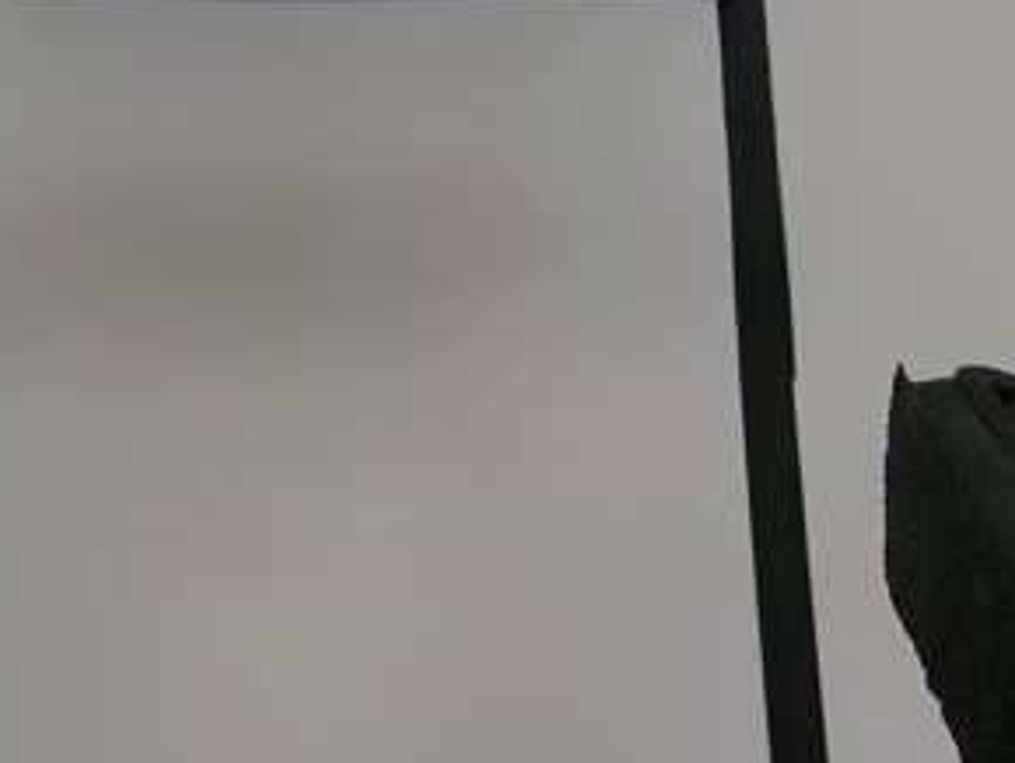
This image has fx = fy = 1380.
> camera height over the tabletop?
It's 42.8cm up.
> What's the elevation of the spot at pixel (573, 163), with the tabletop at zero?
Its height is 0.0cm.
